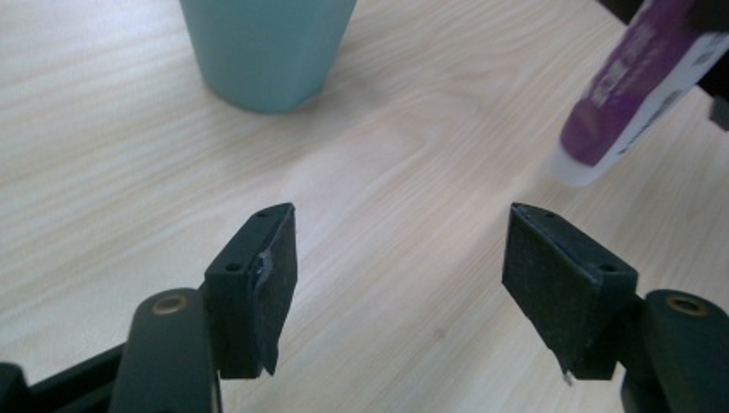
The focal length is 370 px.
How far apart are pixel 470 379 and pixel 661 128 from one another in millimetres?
293

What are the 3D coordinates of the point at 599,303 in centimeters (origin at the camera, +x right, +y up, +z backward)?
(3.8, -1.6, -6.0)

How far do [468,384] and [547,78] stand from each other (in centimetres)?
24.8

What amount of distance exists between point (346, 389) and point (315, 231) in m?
0.073

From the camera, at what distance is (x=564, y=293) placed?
68 mm

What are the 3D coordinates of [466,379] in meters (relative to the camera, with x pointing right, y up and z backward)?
(0.048, -0.081, -0.175)

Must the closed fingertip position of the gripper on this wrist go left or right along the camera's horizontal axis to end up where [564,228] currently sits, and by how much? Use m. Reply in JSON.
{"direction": "right", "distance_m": 0.032}

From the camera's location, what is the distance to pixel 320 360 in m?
0.160

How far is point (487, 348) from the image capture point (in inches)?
7.27

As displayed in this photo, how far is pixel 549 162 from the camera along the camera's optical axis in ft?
0.844

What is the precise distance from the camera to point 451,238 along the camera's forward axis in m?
0.207

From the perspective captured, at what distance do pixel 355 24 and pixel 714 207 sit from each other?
0.312 metres

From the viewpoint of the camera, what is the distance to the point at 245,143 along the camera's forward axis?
196 millimetres

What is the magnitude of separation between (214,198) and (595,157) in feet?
0.594

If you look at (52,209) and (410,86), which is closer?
(52,209)

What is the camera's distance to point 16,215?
0.151 m

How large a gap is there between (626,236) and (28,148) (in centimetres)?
33.8

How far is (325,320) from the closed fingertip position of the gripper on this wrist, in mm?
75

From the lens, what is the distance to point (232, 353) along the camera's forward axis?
0.064m

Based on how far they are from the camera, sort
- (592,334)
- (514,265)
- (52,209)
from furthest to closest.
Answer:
(52,209) → (514,265) → (592,334)

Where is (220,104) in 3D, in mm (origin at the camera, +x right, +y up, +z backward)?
(-78, 56, -202)

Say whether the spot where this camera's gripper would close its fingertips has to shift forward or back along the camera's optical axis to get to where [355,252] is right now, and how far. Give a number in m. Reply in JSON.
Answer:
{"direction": "forward", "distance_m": 0.073}

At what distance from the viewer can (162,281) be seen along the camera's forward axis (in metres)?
0.156

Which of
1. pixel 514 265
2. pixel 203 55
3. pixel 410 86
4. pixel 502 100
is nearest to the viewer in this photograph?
pixel 514 265

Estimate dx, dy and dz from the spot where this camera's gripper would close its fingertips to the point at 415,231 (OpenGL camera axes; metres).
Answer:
(0.018, -0.006, -0.088)

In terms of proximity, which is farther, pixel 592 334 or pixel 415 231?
pixel 415 231

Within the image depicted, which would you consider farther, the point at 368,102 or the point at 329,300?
the point at 368,102
